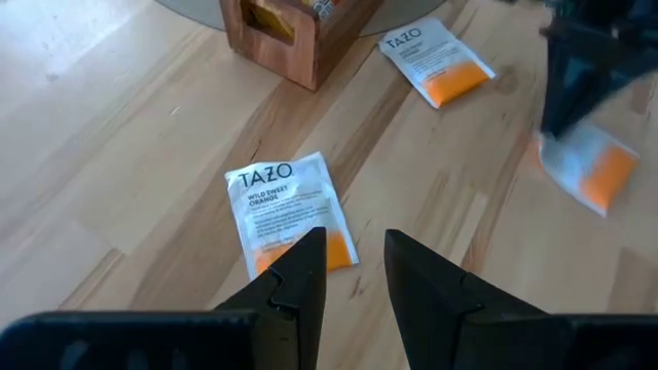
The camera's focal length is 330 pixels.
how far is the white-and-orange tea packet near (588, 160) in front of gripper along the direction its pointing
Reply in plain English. Roughly 5.8 inches ahead of the tips.
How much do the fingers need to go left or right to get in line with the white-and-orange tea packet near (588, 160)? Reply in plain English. 7.3 inches to the right, approximately.
